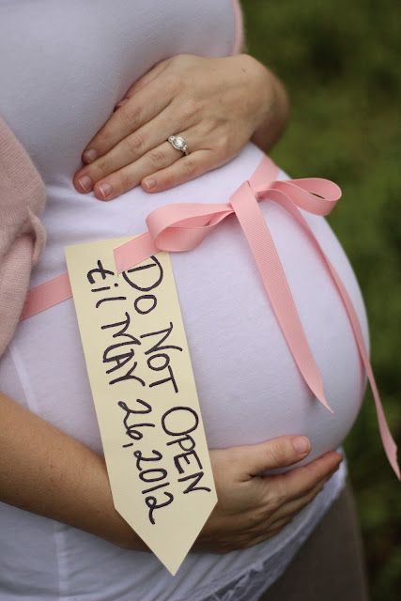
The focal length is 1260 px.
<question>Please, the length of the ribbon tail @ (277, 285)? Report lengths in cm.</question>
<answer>18.5 centimetres</answer>
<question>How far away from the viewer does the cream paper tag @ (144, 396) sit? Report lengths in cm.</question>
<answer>92.4 centimetres</answer>
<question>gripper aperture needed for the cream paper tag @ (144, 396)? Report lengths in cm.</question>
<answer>7.4 centimetres</answer>
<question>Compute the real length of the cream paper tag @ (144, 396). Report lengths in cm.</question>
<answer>24.4 centimetres</answer>
